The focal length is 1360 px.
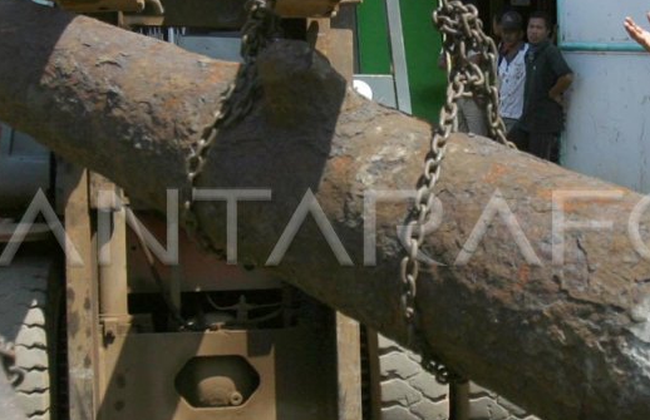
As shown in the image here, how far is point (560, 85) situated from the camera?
1101cm

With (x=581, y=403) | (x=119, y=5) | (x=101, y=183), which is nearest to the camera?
(x=581, y=403)

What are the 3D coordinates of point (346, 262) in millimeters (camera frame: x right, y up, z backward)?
(45, -108, -2773)

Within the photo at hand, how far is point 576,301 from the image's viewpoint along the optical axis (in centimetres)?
245

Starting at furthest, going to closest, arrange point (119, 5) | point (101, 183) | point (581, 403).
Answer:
point (101, 183), point (119, 5), point (581, 403)

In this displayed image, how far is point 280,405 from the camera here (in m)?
5.20

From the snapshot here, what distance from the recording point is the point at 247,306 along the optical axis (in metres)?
5.45

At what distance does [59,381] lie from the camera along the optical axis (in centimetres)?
533

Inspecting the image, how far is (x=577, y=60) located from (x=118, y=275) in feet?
22.6

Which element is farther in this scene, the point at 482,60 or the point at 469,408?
the point at 469,408

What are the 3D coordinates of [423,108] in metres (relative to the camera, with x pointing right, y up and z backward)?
(0.80, 0.82, -10.97)

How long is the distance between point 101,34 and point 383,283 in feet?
3.25

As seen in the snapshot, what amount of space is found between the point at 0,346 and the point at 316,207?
26.8 inches

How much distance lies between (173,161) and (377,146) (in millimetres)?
463

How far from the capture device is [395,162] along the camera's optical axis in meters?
2.75

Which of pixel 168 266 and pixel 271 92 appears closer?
pixel 271 92

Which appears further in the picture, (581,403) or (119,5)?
(119,5)

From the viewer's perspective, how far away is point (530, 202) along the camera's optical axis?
2.57m

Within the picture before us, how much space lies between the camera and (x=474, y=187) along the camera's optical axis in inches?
104

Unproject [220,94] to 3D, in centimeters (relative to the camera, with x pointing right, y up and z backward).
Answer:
(-22, 25, -294)

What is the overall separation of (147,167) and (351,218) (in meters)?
0.54

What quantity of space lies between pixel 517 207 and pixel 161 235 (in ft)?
9.19

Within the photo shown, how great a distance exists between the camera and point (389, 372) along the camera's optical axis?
16.6ft
